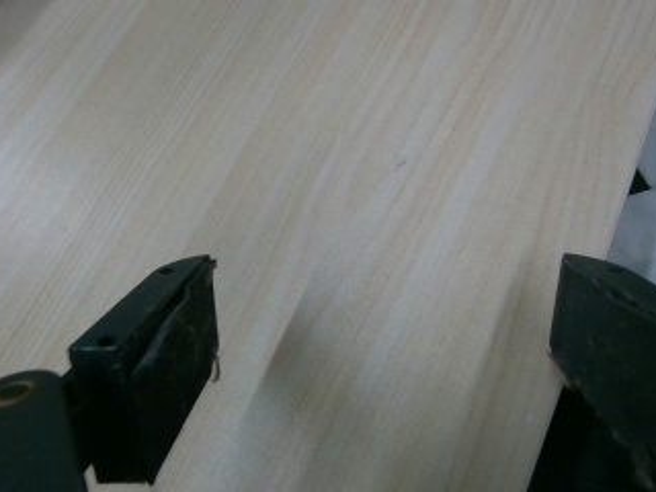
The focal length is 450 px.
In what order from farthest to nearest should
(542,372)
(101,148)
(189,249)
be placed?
(101,148) > (189,249) > (542,372)

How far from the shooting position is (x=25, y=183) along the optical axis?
168 millimetres

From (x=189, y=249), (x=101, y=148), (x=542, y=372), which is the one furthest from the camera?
(x=101, y=148)

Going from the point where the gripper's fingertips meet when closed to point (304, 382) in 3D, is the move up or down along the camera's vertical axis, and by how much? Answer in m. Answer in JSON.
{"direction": "down", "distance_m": 0.028}

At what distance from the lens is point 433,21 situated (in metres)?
0.144

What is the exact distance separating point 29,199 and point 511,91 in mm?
169

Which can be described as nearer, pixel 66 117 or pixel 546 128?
pixel 546 128

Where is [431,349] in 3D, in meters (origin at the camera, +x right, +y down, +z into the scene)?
(0.026, 0.026, 0.110)

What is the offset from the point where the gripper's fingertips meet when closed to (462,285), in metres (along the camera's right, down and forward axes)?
(0.020, 0.003, 0.000)

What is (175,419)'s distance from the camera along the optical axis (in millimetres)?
75

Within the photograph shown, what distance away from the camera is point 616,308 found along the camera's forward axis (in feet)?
0.231

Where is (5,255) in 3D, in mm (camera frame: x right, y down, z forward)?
(-112, 3, 159)

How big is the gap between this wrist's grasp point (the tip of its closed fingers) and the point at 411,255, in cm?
1.1

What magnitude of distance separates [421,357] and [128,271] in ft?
0.309

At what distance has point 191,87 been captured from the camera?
0.535 feet

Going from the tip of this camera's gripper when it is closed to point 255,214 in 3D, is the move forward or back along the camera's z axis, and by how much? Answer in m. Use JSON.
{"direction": "forward", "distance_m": 0.024}

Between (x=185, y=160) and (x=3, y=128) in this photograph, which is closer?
(x=185, y=160)

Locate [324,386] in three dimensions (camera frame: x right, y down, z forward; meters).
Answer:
(-0.001, 0.036, 0.114)

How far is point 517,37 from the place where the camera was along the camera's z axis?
0.134 metres

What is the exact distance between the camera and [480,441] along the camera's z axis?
0.100m

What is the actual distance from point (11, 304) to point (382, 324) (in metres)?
0.124

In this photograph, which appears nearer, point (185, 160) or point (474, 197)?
point (474, 197)

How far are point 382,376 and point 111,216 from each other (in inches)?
4.11

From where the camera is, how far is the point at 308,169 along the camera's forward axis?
13.8cm

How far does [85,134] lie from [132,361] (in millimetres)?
136

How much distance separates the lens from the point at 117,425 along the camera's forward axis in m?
0.063

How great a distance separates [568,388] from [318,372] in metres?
0.060
